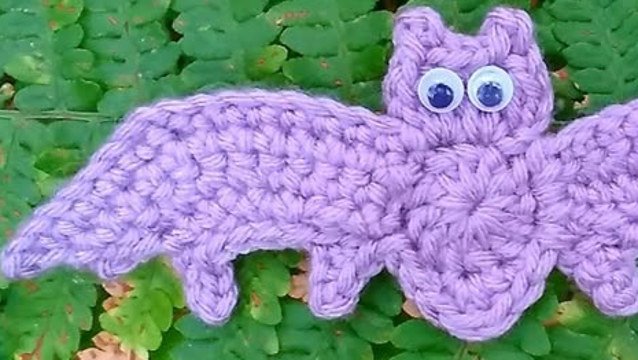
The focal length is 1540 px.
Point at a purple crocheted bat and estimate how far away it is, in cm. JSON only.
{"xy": [480, 187], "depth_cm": 30.4}
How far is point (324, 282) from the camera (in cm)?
30.6
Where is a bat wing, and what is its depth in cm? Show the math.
Pixel: (231, 197)
Opposite edges: (8, 242), (416, 172)
Size in the image = sqrt((416 - 8)^2 + (242 - 172)^2) = 414 px
Real size ≈ 8.2 cm
Depth = focal length * real size / size in the image = 1540 * 8.2 / 414 = 30.5 cm
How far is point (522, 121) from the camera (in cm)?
30.6
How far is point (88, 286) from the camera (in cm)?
33.0
